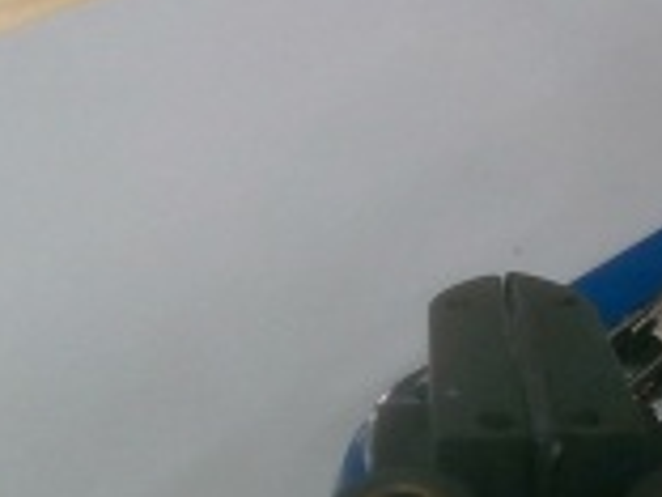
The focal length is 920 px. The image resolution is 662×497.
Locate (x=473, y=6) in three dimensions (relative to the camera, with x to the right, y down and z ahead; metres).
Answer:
(0.038, -0.063, 0.242)

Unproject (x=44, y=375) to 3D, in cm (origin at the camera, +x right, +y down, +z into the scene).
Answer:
(-4.8, 2.2, 15.9)

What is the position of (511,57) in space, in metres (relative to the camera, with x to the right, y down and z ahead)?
(0.044, -0.046, 0.223)

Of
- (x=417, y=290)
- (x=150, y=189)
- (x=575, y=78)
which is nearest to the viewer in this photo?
(x=417, y=290)

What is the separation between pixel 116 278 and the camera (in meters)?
0.176

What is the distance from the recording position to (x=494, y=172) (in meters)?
0.192

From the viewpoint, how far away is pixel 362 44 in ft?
0.756

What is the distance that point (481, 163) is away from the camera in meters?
0.194

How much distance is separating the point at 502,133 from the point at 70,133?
0.095 meters

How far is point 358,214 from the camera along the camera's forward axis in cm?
18.5

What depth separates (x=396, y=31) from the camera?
234 millimetres

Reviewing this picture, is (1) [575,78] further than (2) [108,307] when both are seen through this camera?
Yes

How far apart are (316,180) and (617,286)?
71mm

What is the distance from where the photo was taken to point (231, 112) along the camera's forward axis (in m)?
0.212

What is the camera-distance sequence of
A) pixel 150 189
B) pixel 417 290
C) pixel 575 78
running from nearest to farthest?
pixel 417 290, pixel 150 189, pixel 575 78

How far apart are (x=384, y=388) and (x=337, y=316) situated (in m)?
0.018

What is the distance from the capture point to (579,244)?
0.573 feet

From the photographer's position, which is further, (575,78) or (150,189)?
(575,78)

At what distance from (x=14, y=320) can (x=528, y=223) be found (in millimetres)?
97

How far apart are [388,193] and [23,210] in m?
0.073

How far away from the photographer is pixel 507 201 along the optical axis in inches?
7.30

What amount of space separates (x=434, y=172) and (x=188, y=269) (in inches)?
2.17

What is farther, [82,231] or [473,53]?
[473,53]
